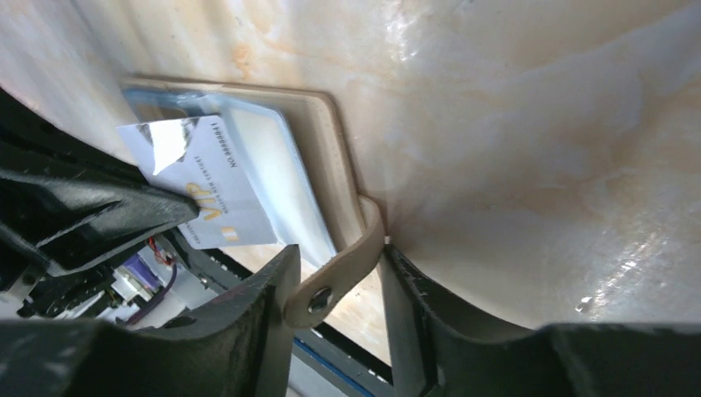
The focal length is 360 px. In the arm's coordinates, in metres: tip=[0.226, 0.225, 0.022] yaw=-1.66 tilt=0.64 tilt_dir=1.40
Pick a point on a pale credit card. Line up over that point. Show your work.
Pale credit card: pixel (183, 150)
Where the gripper would land: (353, 237)
Offset right in the image ≈ -0.088 m
Offset up in the image ≈ 0.015 m
Image right, in the arm's axes = (cos(yaw), sin(yaw)) = (cos(-1.66), sin(-1.66)) = (-0.089, -0.996)
Image up, in the arm's axes = (-sin(yaw), cos(yaw)) = (0.996, -0.089)
Move = offset right × image right + offset up × image up = -0.088 × (-0.089, -0.996) + 0.015 × (0.996, -0.089) = (0.023, 0.086) m
Target = tip + move = (0.226, 0.225) + (0.023, 0.086) = (0.249, 0.311) m
Length of the move = √(0.023² + 0.086²) = 0.089 m
Lined up before the move (within 0.02 m)? 0.089 ≥ 0.02, so no
